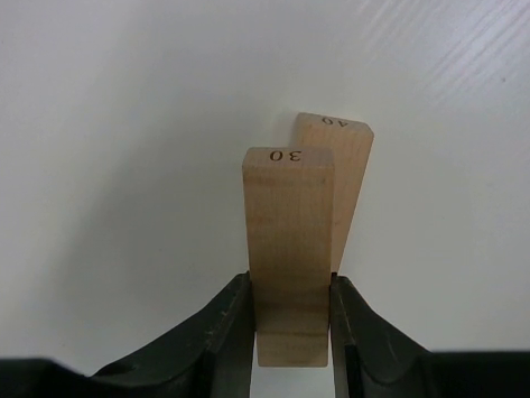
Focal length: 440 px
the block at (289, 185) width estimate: 0.9 inches
